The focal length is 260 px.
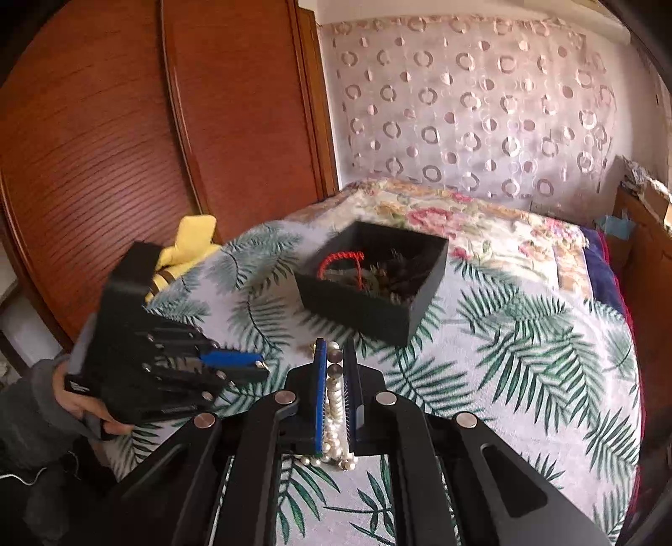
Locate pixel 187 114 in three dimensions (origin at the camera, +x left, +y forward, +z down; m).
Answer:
(0.521, 0.659, -0.598)

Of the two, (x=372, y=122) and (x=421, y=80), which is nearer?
(x=421, y=80)

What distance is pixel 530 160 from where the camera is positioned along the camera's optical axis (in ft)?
4.281

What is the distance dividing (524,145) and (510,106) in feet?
0.985

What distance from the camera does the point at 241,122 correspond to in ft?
2.835

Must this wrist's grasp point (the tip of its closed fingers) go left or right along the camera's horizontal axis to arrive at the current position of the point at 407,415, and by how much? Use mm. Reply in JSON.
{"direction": "right", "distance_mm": 21}

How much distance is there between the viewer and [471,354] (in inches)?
8.42

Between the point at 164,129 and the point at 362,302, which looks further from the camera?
the point at 164,129

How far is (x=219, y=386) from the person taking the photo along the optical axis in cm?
17.7

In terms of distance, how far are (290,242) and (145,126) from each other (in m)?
0.740

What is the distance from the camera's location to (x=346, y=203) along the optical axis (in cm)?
117.9

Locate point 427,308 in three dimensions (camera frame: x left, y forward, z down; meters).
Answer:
(-0.095, 0.254, 0.026)

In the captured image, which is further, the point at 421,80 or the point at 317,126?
the point at 421,80

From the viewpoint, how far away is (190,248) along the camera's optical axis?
621mm

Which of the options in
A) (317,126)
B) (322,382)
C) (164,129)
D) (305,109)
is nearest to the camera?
(322,382)

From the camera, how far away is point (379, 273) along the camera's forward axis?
0.290 m

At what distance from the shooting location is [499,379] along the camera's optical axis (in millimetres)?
186

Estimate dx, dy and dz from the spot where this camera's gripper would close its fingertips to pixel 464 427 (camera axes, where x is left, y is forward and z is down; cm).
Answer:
(-3.7, -6.8, 0.6)

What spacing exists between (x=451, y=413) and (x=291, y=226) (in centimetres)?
42.3

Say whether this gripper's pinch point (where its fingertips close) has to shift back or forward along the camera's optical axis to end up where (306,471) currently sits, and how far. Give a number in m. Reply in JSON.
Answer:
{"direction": "forward", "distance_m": 0.025}

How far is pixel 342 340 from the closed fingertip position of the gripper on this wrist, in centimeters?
12.7

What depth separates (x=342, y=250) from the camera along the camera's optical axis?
32.1 centimetres

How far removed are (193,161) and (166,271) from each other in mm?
443

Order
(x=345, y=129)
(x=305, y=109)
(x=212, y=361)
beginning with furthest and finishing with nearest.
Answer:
(x=345, y=129), (x=305, y=109), (x=212, y=361)

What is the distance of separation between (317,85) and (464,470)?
236.4 centimetres

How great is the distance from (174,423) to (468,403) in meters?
0.269

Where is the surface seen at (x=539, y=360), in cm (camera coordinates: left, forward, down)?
(-20.1, 18.7, 7.5)
